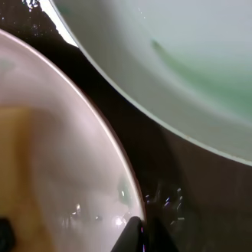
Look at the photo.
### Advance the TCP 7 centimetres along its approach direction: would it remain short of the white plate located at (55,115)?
no

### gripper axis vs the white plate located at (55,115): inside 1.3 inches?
no

